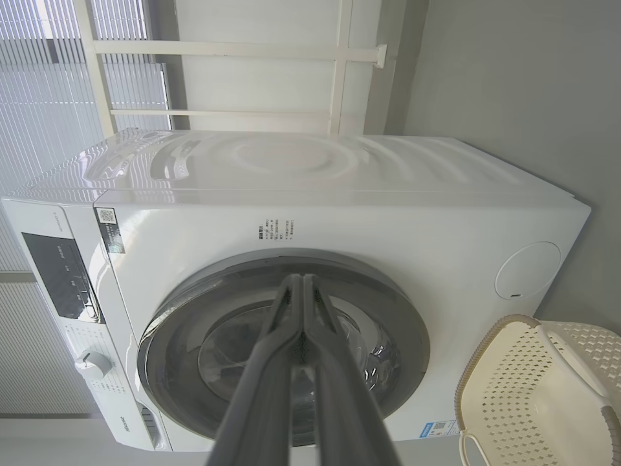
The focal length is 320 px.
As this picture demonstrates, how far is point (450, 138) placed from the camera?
2.523 feet

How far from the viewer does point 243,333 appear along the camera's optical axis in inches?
19.68

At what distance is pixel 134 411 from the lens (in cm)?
56.9

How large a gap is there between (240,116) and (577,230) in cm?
91.2

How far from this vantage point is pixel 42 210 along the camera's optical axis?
1.196 ft

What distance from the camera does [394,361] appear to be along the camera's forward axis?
50.7cm

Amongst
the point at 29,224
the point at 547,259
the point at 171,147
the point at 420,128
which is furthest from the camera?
the point at 420,128

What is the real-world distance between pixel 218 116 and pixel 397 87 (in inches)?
22.11

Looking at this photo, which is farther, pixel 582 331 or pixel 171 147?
pixel 171 147

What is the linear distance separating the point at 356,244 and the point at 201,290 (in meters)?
0.208

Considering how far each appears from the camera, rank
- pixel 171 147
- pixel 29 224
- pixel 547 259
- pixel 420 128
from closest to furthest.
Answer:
pixel 29 224 < pixel 547 259 < pixel 171 147 < pixel 420 128

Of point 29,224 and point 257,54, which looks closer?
point 29,224

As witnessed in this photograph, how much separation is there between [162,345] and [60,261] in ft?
0.586

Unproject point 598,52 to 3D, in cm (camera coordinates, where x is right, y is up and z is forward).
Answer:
(39.1, 24.6, 43.0)

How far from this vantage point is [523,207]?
1.376 feet

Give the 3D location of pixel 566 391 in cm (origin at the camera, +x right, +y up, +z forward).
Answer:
(40.6, -25.3, 51.1)

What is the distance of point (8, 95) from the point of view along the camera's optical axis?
35.44 inches

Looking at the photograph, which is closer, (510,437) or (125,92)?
(510,437)

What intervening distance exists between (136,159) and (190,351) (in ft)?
1.044

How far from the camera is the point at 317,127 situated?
1.070 metres

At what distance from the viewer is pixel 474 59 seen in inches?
27.43

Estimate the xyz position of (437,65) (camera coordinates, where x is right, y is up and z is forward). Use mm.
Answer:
(324, 430, 821)

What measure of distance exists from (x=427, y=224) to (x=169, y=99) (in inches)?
36.43
